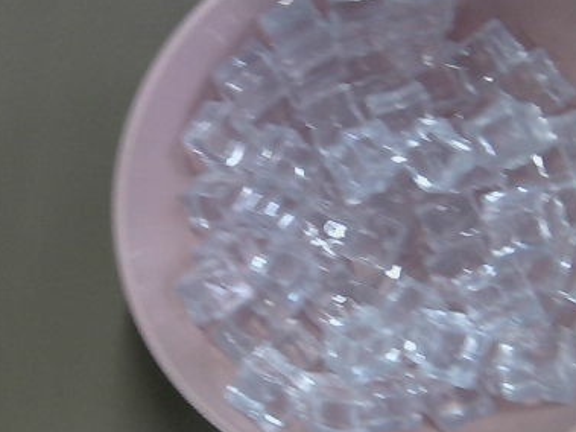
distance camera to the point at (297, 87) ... 301 mm
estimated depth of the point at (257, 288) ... 300 mm
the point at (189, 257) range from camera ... 299 mm
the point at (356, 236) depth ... 306 mm
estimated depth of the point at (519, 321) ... 290 mm
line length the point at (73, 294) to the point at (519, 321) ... 210 mm
